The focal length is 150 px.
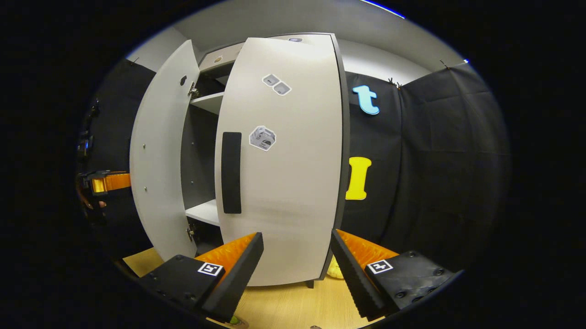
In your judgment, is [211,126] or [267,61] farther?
[211,126]

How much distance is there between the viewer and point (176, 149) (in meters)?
0.35

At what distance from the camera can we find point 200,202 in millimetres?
484

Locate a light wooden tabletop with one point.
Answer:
[293, 306]

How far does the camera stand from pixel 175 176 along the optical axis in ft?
1.17

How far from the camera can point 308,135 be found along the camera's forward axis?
0.886 ft

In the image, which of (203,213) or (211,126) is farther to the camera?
(211,126)

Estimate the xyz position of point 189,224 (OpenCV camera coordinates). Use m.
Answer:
(-0.395, 0.241, 0.411)

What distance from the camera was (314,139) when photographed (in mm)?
271

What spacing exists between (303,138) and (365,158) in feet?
2.73

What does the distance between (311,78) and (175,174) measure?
0.50 m

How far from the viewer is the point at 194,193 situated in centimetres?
45.6

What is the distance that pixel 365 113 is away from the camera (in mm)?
930

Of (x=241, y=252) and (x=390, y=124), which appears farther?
(x=390, y=124)

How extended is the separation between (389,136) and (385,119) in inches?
6.11

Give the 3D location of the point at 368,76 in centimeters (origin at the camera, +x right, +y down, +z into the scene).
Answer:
(66.4, -92.0, 92.4)

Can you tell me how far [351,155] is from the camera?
0.95 m

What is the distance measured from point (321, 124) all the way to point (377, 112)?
0.96 metres
